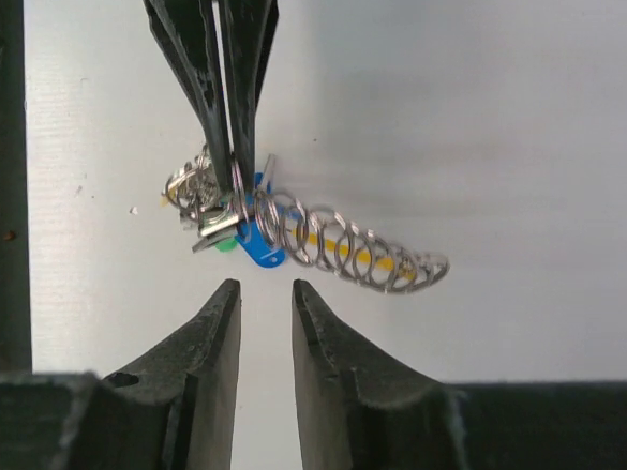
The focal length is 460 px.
Input: What's the range from the camera to pixel [150, 71]? Tell me briefly.
Output: Looks like 30.8 centimeters.
Input: Which has the lower depth value, pixel [551, 390] or pixel [117, 342]? Answer in a sentence.
Output: Pixel [551, 390] is closer.
Input: Estimate the real-world distance between pixel [150, 71] and pixel [69, 290]. Tell me briefly.
Output: Looks like 16.0 centimeters.
Input: I'm wondering how far pixel [117, 342] is from pixel [551, 390]. Tell me briefly.
Output: About 31.3 centimeters, straight-line.
Input: Give me the direct distance from pixel [214, 329] to pixel [509, 248]. Answer in a sentence.
Output: It comes to 30.4 centimeters.
Input: From where this photo was taken, how far away is pixel [480, 366]? Tell me briefly.
Output: Approximately 34.8 centimeters.
Input: distance camera pixel [509, 248]
Tell me briefly.
Output: About 35.4 centimeters.
